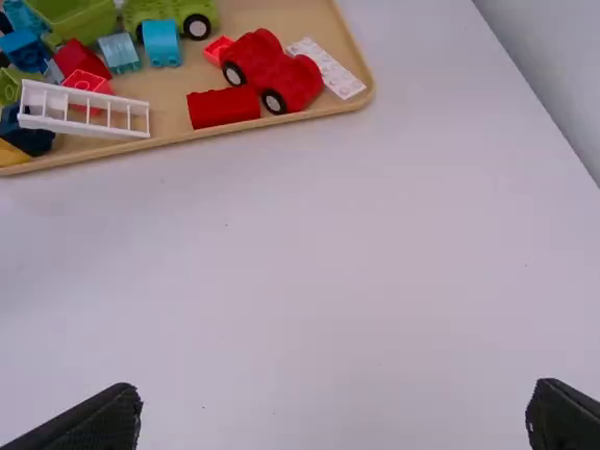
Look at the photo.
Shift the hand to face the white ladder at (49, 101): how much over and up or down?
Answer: Shift it 0.242 metres left and 0.040 metres up.
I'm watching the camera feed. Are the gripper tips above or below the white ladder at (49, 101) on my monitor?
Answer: The gripper tips appear below the white ladder at (49, 101) in the camera image.
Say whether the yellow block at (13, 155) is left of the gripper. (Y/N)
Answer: Y
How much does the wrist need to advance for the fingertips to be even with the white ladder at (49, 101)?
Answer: Still 0.291 metres.
